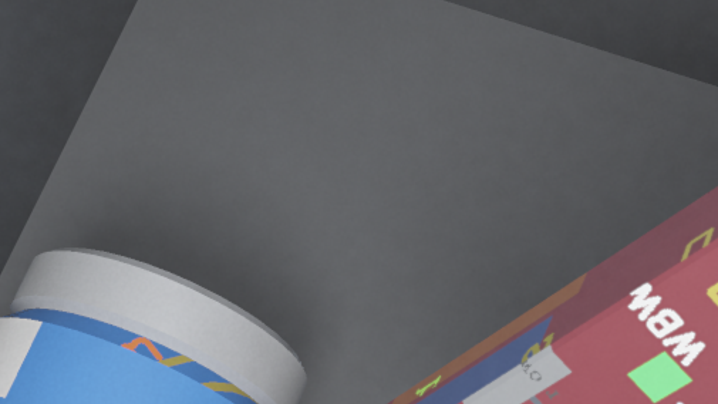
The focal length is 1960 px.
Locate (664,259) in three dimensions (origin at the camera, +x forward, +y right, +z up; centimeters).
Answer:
(28.2, 4.4, -0.8)

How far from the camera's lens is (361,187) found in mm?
491

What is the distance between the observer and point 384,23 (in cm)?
51.0

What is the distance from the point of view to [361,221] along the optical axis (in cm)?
48.7

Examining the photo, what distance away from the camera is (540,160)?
1.611ft

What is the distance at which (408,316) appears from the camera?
47.6cm

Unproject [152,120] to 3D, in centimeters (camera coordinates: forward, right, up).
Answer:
(50.2, -5.3, 2.1)

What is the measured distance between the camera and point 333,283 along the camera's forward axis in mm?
481

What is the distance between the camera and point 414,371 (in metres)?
0.470

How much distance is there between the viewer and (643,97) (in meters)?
0.496

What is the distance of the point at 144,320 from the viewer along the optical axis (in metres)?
0.404
